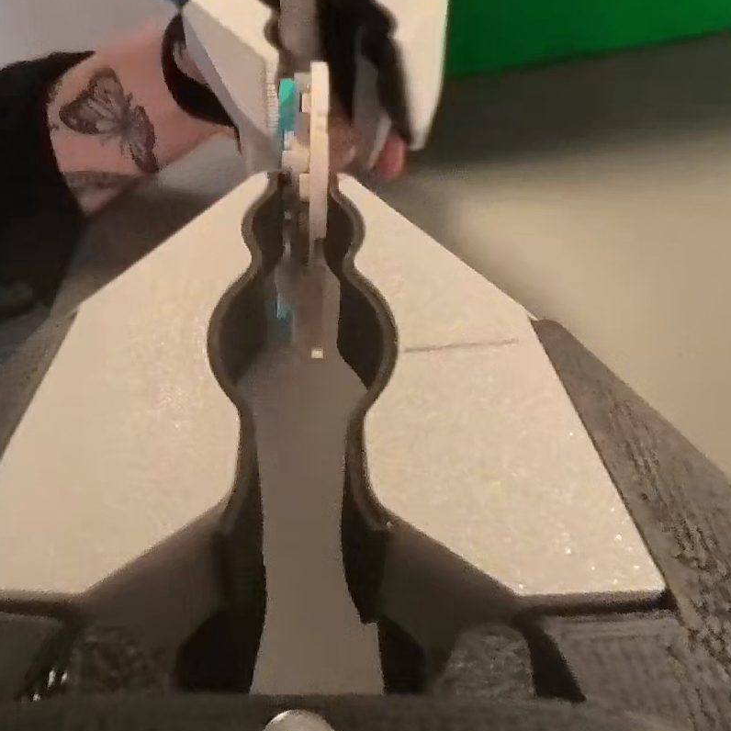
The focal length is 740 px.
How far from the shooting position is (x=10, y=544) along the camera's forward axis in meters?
0.070

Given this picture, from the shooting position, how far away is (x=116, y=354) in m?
0.089

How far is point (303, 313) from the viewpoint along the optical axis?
0.142 m

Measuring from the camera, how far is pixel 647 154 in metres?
0.272

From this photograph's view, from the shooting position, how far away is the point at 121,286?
100 millimetres

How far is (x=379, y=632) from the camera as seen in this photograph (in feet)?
0.618
